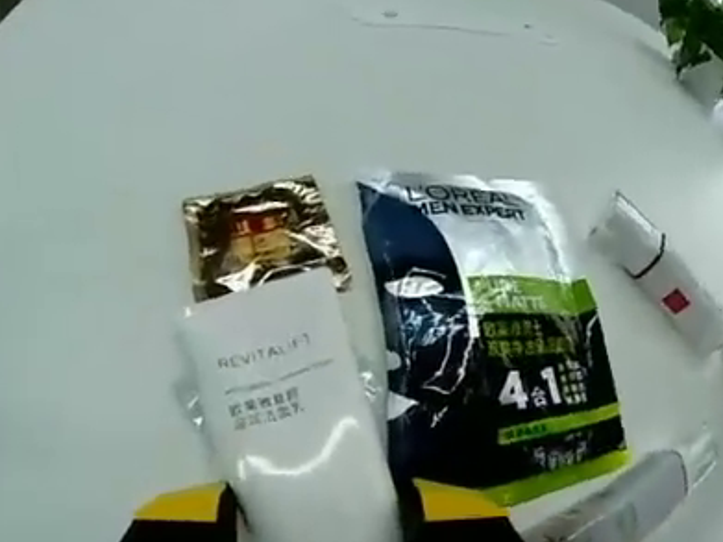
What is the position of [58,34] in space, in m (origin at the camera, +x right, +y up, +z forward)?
(-0.312, 0.273, 0.268)

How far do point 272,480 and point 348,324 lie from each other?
6.5 centimetres

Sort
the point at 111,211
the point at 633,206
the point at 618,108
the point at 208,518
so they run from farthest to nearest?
the point at 618,108 → the point at 633,206 → the point at 111,211 → the point at 208,518

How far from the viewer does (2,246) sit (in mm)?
141

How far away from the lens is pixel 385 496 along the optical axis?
112 mm

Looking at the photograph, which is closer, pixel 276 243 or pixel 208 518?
pixel 208 518

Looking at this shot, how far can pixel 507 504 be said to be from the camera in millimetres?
126

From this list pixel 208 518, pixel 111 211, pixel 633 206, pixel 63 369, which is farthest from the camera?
pixel 633 206

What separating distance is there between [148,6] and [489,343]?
438mm

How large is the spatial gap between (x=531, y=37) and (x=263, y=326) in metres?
0.458

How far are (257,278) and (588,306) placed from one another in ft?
0.535

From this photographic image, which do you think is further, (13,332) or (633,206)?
(633,206)

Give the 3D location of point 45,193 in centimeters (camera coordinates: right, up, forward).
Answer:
(-17.3, 4.9, 16.2)

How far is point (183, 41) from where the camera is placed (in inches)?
10.03

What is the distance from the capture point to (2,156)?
173 millimetres

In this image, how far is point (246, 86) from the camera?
22.6cm

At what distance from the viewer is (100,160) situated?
0.179m

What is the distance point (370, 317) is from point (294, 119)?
0.129 m

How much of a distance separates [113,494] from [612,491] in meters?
0.194

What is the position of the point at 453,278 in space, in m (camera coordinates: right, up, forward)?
(0.041, -0.003, 0.169)

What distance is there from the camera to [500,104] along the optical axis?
0.264 m

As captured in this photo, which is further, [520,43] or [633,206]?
[520,43]

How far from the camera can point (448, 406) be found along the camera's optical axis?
0.459 ft
